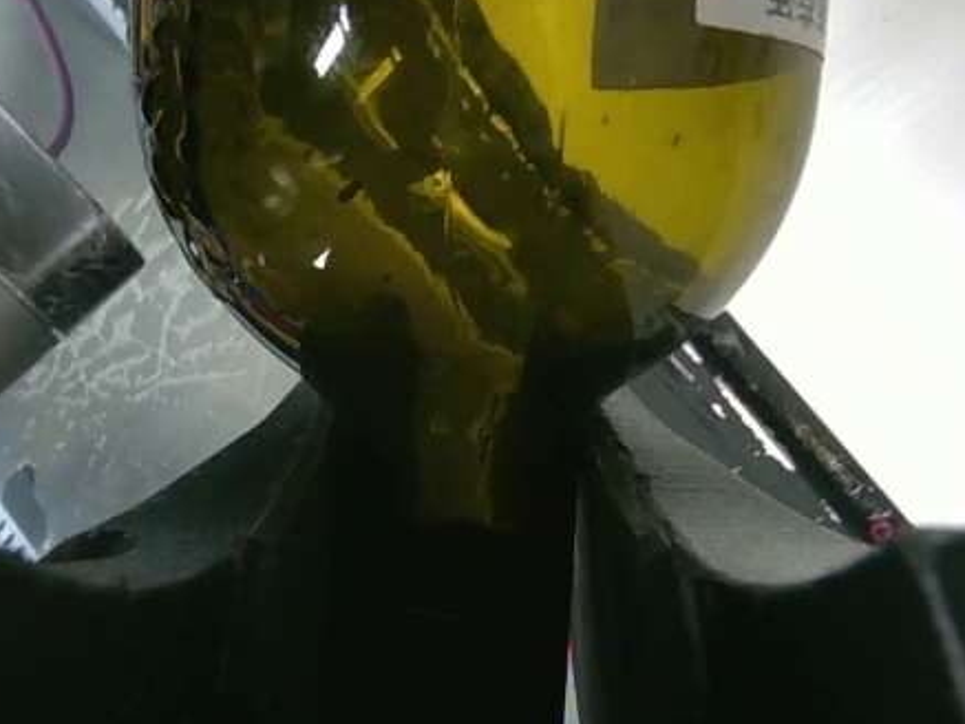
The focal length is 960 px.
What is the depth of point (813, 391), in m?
0.373
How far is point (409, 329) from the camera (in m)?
0.091
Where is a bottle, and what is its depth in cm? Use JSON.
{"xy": [480, 129], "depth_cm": 8.5}
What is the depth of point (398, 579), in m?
0.101
